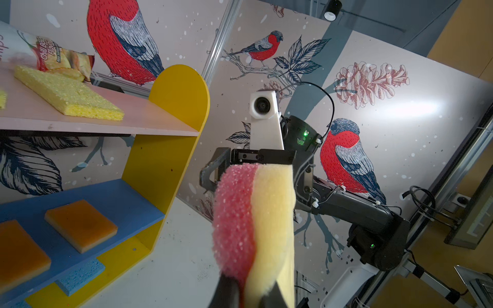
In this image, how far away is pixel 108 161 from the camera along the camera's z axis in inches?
24.41

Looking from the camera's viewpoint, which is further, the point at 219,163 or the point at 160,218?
the point at 160,218

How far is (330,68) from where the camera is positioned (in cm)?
67.8

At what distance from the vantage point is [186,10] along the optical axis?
62.2 centimetres

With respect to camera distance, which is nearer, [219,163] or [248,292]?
[248,292]

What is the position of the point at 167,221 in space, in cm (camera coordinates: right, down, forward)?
(-31.5, 27.0, 70.2)

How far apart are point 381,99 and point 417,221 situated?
1.396 ft

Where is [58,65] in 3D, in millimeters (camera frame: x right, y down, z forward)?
(-343, -145, 316)

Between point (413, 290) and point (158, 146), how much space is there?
1.02m

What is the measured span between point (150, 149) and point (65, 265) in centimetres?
29.6

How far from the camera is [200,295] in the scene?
0.51 metres

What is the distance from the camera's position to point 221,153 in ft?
0.75

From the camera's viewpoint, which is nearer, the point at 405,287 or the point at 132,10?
the point at 132,10

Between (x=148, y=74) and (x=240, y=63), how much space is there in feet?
1.28

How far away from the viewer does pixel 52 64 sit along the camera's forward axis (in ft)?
1.01

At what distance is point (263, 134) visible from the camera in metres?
0.25

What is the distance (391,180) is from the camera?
25.76 inches
